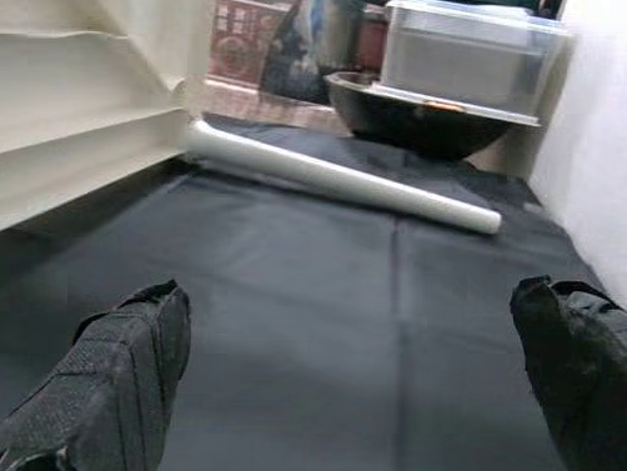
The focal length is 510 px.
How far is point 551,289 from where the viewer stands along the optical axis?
0.091m

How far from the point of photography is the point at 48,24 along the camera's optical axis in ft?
1.152

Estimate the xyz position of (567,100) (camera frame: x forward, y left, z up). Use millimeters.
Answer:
(829, -412, 219)

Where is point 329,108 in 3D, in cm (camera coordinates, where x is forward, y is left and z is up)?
(107.3, -3.2, 26.8)

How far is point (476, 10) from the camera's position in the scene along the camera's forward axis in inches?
32.86

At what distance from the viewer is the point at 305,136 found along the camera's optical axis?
86.1 cm

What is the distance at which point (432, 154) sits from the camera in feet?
3.007

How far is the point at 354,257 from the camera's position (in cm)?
49.8

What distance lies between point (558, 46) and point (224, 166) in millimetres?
596

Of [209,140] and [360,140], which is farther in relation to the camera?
[360,140]

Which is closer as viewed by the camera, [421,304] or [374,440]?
[374,440]

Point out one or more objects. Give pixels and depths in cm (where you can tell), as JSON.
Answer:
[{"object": "dark bowl", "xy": [432, 111], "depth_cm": 84.3}, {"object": "orange-lidded crate", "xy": [262, 9]}, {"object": "clear plastic container", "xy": [471, 54]}]

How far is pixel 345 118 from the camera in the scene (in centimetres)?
94.2

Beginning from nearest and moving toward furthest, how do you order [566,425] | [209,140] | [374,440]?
[566,425] < [374,440] < [209,140]

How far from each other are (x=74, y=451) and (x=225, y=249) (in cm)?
40.3

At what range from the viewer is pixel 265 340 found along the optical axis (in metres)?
0.348

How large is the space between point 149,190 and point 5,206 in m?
0.185

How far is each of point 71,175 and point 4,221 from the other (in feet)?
0.288
